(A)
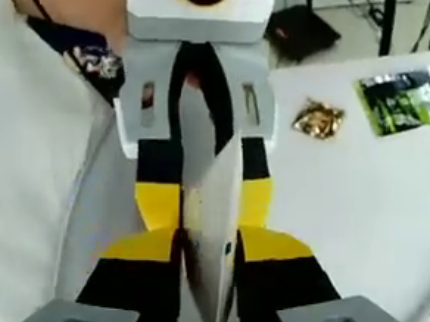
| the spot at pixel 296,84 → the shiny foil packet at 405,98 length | 177 millimeters |
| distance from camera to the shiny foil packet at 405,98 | 401 millimeters |
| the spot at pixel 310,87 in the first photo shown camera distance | 459 millimeters |
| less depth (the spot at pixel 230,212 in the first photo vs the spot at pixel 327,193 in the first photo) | the spot at pixel 230,212 in the first photo |
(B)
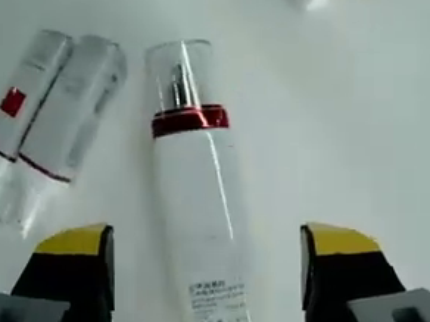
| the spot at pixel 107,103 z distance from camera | 176 millimeters |
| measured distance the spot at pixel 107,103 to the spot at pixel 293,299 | 157 millimeters |
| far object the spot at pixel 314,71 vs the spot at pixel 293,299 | the spot at pixel 314,71 |
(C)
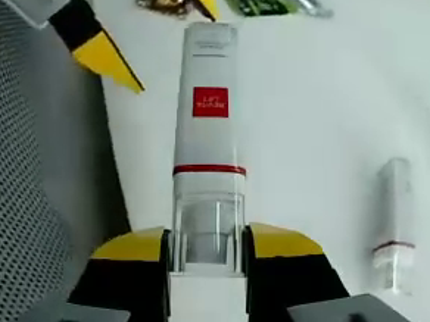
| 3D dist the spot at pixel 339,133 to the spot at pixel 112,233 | 212 millimeters |
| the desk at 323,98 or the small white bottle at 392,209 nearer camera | the small white bottle |
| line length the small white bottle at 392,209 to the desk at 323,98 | 133 millimeters |
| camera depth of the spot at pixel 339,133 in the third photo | 275 millimeters |
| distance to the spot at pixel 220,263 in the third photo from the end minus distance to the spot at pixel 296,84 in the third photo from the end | -374 millimeters |
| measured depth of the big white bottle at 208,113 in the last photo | 128 millimeters |
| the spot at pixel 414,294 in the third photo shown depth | 210 millimeters |
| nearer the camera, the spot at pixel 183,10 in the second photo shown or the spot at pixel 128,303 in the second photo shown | the spot at pixel 128,303 in the second photo shown |
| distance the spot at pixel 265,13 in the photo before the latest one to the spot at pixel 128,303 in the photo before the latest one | 204 millimeters |
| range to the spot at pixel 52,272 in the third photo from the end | 189 millimeters |
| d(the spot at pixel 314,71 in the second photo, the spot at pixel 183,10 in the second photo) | 98 millimeters |
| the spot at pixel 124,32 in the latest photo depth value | 278 millimeters |
